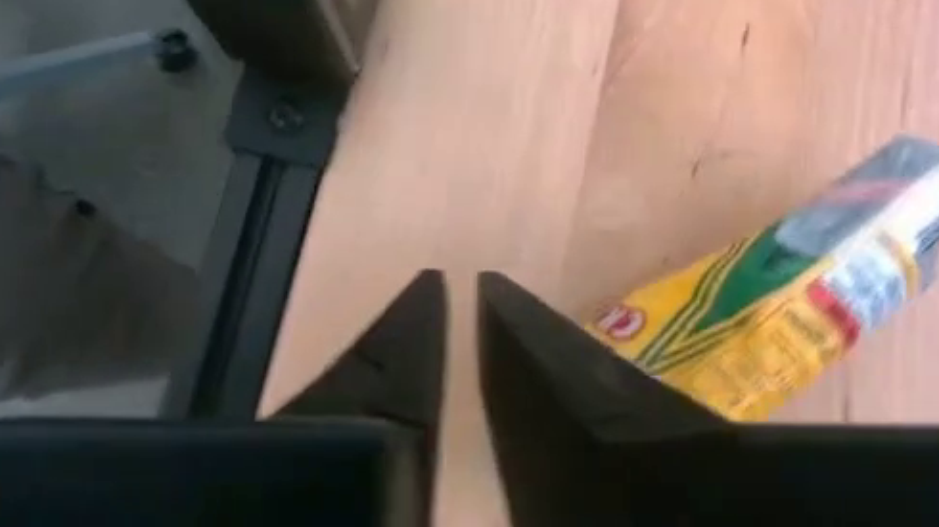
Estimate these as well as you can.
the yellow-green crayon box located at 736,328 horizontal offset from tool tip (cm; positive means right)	5
